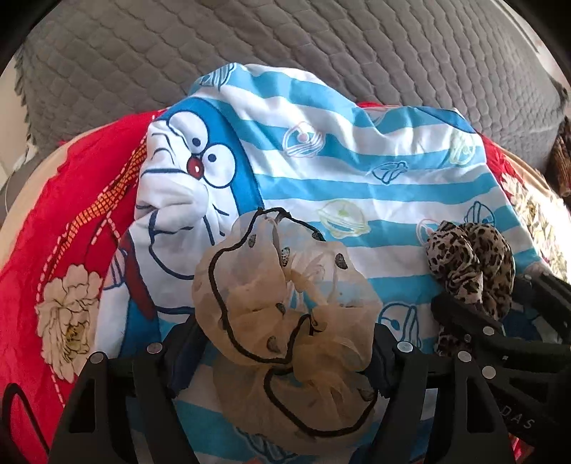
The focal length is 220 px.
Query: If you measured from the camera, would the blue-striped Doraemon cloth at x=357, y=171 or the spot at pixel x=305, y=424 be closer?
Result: The spot at pixel x=305, y=424, it seems.
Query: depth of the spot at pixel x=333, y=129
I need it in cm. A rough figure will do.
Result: Approximately 15 cm.
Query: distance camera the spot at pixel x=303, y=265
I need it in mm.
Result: Roughly 97 mm from the viewpoint.
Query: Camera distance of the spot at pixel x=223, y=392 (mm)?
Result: Maybe 70 mm.
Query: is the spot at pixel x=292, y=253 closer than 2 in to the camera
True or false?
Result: False.
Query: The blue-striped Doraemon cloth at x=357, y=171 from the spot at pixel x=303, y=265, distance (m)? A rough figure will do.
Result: Looks like 0.12 m.
